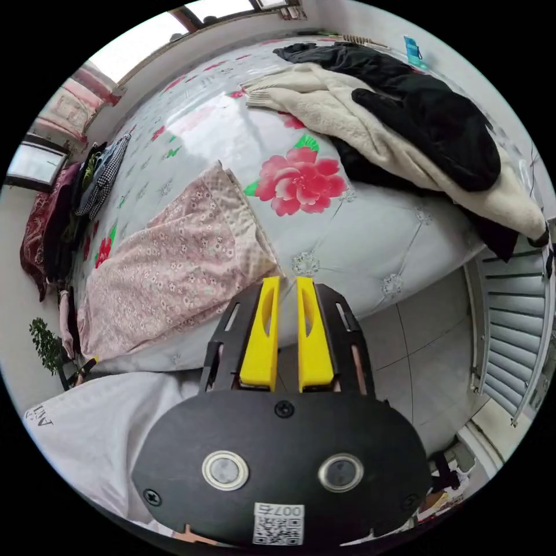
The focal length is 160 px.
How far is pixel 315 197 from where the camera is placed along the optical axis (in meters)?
0.176

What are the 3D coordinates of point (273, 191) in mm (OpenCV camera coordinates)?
(-8, -117, 188)

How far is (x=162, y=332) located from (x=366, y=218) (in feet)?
1.055

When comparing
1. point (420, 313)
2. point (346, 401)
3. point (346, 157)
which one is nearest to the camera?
point (346, 401)

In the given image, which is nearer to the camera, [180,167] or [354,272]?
[354,272]

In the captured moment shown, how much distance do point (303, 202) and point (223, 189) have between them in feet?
0.346

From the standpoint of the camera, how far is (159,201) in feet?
0.776

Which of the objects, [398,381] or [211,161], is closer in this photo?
[211,161]

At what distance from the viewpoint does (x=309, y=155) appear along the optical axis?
179mm

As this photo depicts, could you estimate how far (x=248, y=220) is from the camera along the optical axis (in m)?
0.185

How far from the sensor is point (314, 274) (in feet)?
0.565

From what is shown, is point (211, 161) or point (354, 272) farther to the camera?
point (211, 161)

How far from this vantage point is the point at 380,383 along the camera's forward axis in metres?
0.757

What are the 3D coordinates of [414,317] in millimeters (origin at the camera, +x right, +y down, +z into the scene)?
(794, 200, 738)

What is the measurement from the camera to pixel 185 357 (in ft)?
0.715

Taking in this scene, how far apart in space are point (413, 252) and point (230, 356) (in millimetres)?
208

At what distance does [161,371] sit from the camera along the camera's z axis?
0.787 feet

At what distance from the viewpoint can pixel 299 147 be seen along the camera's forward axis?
0.598ft

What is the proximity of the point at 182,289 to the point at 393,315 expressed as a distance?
980 mm

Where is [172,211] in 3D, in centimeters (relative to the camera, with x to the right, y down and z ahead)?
(-16.6, -11.3, 20.7)

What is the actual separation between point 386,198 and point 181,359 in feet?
1.224

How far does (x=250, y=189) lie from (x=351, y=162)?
0.435ft

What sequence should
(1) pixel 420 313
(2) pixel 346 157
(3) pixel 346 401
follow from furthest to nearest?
(1) pixel 420 313
(2) pixel 346 157
(3) pixel 346 401
